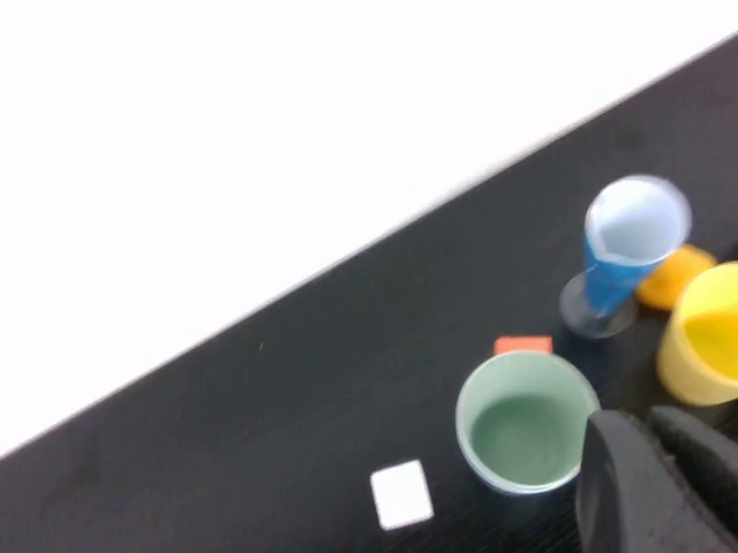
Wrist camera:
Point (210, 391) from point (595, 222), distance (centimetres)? about 31.9 cm
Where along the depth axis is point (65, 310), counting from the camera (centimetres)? about 46.9 cm
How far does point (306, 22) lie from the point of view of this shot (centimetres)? about 37.6 cm
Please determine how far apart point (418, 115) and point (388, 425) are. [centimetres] about 23.0 cm
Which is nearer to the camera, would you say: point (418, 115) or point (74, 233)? point (74, 233)
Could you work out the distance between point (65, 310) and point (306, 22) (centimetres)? about 24.8 cm
